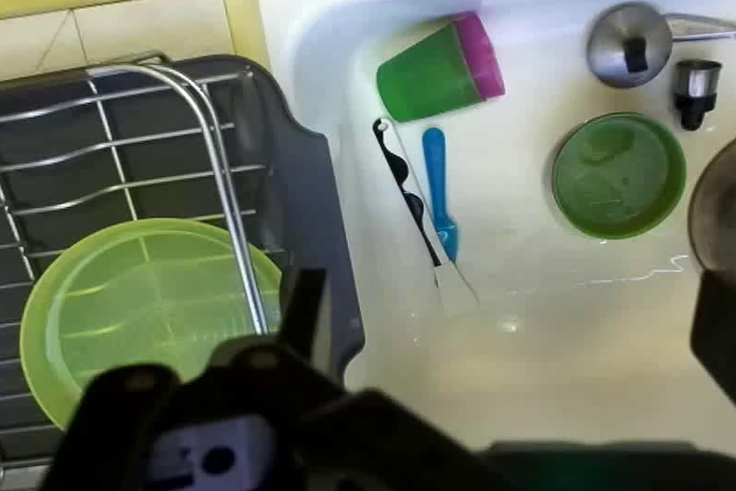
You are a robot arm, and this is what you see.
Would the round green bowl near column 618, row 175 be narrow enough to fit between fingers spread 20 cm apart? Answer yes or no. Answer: yes
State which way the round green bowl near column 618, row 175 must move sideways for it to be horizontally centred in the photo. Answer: left
